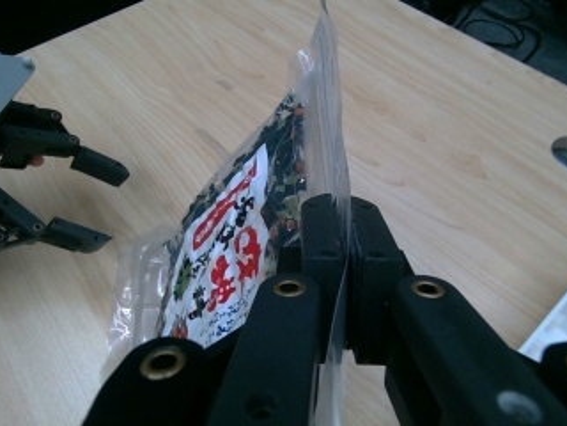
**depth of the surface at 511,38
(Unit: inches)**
~55.0 in

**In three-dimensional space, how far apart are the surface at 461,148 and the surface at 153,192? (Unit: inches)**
~11.5 in

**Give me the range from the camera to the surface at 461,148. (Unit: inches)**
~14.2 in

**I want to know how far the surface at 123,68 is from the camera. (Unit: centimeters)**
~46.1 cm

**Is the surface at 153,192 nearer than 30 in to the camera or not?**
yes

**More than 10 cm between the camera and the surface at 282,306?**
no

